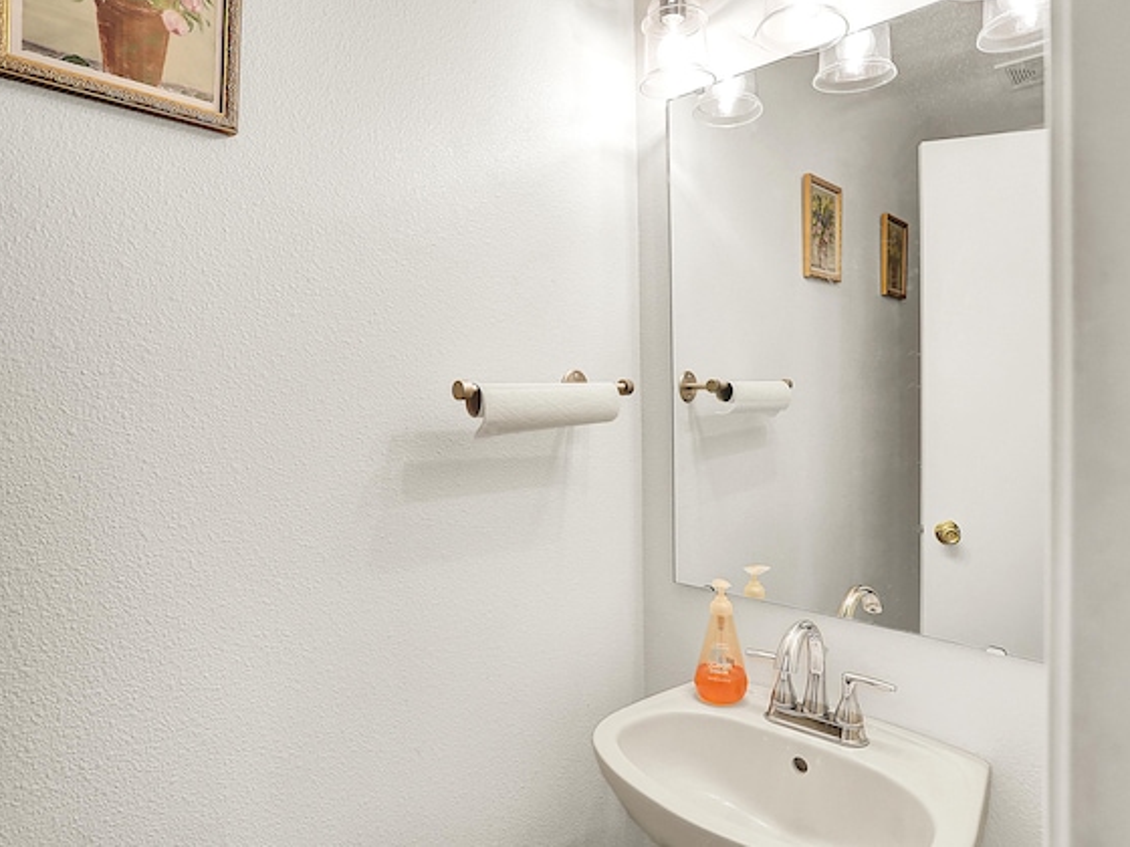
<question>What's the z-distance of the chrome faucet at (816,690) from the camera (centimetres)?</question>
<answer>125 cm</answer>
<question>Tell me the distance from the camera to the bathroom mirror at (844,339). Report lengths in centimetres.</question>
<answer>128 cm</answer>
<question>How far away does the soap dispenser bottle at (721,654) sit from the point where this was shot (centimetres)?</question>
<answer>134 cm</answer>
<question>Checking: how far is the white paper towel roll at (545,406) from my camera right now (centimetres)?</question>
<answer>121 cm</answer>
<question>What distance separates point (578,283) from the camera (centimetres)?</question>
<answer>144 cm</answer>
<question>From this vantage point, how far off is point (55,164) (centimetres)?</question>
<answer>93 cm</answer>
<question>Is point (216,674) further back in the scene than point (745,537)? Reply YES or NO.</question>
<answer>NO</answer>
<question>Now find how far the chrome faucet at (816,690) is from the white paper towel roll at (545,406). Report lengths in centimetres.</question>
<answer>59 cm</answer>
